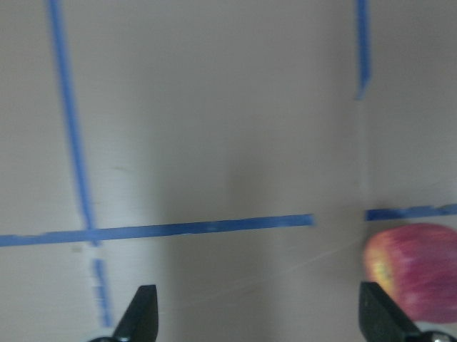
quick check: the red apple at column 410, row 259 left or right of the tool tip
Reply in plain English.
Answer: From what I can see, right.
